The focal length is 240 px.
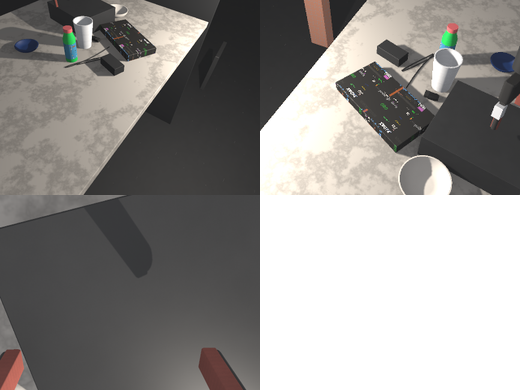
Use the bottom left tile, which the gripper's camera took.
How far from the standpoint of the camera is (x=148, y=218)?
0.137 metres

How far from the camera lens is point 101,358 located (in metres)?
0.157

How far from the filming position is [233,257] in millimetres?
156

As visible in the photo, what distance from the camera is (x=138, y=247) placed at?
141 millimetres

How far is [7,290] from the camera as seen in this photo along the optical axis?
0.431ft

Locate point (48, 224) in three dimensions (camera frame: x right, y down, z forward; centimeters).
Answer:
(-4.4, -3.7, 12.6)

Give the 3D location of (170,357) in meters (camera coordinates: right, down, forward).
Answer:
(0.027, 0.044, 0.168)

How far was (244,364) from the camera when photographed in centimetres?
18.3

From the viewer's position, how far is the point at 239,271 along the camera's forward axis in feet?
0.524

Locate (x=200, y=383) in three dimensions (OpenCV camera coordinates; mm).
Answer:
(51, 65, 180)

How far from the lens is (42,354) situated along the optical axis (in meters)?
0.147

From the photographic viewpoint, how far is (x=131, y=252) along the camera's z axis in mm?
140
